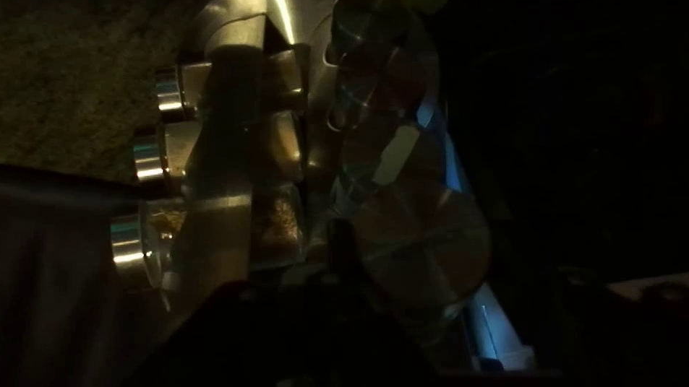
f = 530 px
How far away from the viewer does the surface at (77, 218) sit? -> 48.2 centimetres
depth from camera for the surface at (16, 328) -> 48.9 centimetres
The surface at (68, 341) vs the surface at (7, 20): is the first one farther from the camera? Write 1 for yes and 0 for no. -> 1
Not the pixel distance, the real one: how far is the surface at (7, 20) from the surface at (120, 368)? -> 29.3 centimetres
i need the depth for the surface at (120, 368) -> 45.7 centimetres
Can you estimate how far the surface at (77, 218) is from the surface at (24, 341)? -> 12.7 centimetres
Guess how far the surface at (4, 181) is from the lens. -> 44.6 centimetres
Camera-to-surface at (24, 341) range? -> 48.2 centimetres
